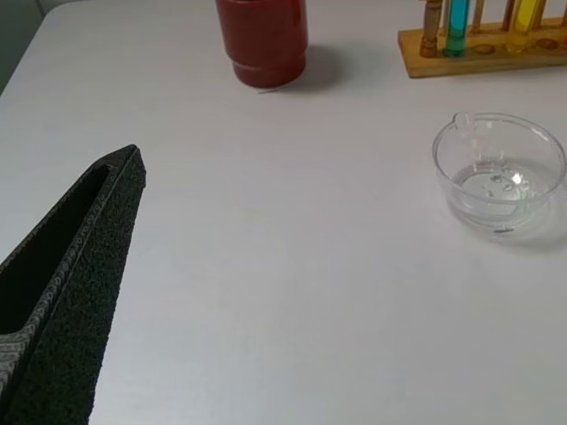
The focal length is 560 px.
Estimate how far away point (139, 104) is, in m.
0.509
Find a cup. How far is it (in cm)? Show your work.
Pixel: (261, 21)
Opposite edges: (220, 25), (306, 22)
Size in the image = sqrt((306 - 220)**2 + (25 - 22)**2) = 86 px
Real size ~ 7.4 cm
Distance from the camera = focal length * real size / size in the image = 560 * 7.4 / 86 = 48.2 cm
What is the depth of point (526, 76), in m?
0.504
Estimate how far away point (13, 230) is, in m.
0.410
